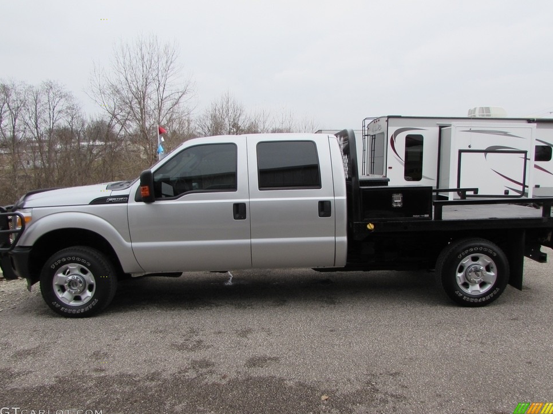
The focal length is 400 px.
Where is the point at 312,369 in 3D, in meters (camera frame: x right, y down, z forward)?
(0.30, 1.34, 3.28)

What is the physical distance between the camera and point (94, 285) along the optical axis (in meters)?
4.42

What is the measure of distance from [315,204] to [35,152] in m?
18.6

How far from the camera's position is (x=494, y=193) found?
9.95 m

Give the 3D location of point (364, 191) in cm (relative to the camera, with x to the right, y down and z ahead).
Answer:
(98, -17, 444)

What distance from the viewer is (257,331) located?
4.05 m

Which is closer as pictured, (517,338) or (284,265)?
(517,338)

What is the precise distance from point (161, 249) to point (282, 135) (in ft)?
6.15

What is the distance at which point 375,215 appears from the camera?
4.48 meters

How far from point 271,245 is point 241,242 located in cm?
33

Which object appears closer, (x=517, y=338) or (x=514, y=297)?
(x=517, y=338)

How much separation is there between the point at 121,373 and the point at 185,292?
84.6 inches

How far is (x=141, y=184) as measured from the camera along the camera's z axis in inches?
166

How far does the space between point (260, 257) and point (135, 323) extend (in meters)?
1.52

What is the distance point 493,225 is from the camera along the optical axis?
4563mm

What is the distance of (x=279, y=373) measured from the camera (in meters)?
3.23

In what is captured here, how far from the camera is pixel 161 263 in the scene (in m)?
4.49

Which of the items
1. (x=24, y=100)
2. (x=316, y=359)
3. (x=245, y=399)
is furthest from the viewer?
(x=24, y=100)

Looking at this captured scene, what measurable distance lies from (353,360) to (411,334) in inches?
32.9

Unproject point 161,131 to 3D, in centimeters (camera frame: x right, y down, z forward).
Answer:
(-190, -124, 659)

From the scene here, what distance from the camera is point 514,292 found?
5.18 metres

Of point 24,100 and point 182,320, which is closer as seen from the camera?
point 182,320

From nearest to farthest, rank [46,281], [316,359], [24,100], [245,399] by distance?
[245,399], [316,359], [46,281], [24,100]
